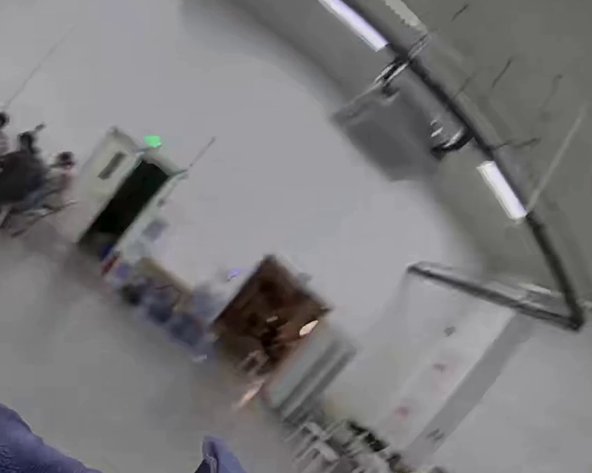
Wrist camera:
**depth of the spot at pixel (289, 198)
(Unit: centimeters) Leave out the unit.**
706.0

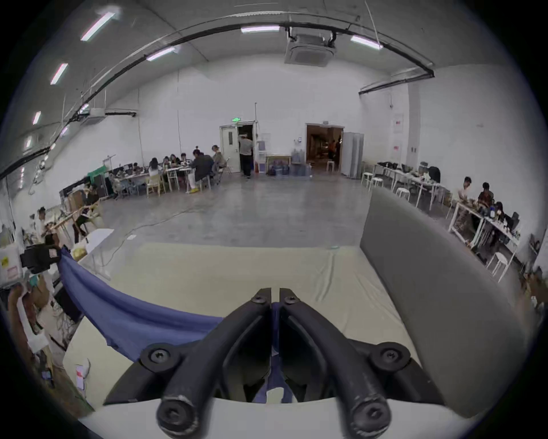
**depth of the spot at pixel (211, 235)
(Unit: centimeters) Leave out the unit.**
233.9

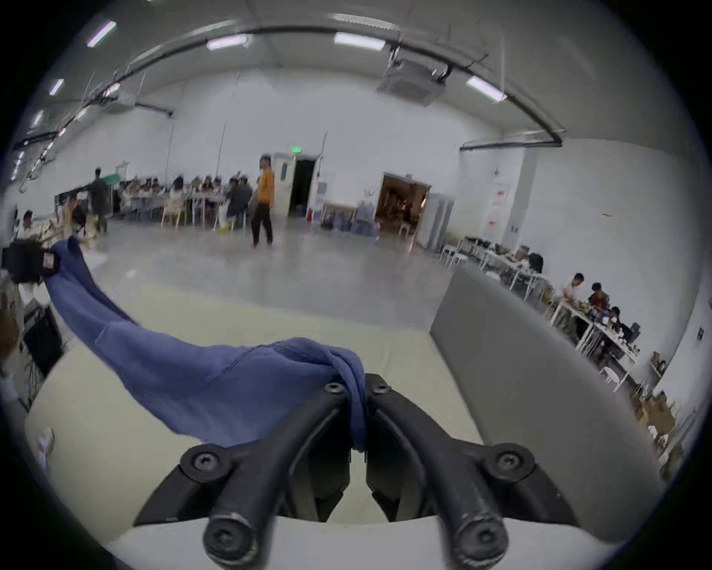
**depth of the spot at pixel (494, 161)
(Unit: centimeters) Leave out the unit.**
575.3

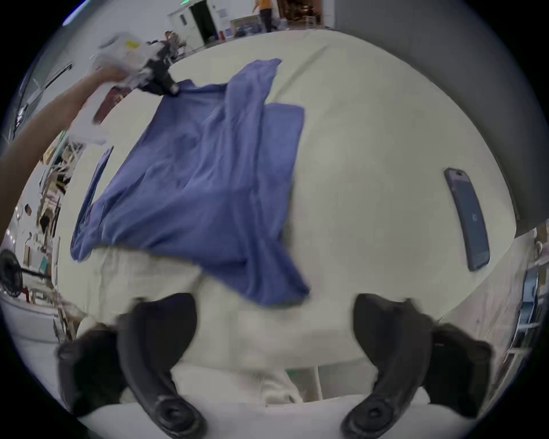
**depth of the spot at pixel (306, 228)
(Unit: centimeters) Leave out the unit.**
15.5

